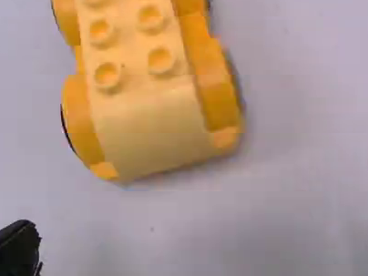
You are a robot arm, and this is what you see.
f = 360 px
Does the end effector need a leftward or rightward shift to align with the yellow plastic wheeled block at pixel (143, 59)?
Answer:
Left.
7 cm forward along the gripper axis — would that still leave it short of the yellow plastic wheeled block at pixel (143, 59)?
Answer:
No.
